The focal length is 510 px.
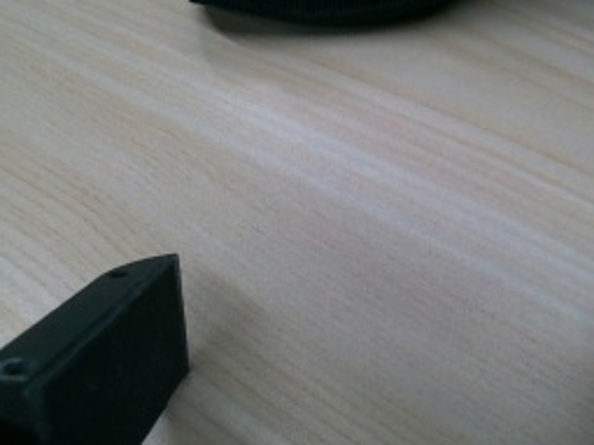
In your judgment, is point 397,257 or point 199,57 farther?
point 199,57

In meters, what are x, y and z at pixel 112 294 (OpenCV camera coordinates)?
(-0.025, 0.010, 0.074)

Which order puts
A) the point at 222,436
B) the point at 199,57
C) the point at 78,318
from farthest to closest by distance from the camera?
the point at 199,57 > the point at 222,436 > the point at 78,318

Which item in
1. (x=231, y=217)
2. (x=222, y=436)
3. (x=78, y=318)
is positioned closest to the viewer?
(x=78, y=318)

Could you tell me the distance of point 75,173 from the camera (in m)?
0.128

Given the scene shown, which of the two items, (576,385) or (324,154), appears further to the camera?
(324,154)

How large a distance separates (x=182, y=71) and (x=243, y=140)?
0.099 ft

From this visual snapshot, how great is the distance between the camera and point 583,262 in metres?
0.101

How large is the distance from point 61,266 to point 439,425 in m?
0.084

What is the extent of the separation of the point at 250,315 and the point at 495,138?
7.1 cm

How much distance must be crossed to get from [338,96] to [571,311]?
0.076 meters

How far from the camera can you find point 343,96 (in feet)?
0.429

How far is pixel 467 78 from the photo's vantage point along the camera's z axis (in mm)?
129

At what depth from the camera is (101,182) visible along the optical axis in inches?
4.94

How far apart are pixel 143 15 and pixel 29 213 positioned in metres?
0.067

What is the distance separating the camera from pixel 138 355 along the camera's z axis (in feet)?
0.241

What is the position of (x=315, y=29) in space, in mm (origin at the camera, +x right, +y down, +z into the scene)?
(6, -54, 144)

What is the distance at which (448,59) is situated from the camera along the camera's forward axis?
0.436 feet

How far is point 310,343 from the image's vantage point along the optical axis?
0.100 meters

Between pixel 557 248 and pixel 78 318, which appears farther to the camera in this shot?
pixel 557 248

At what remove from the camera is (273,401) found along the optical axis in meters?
0.095

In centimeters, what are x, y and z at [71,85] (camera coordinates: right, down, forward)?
(-5.8, -3.6, 14.3)

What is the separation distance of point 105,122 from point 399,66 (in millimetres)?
76
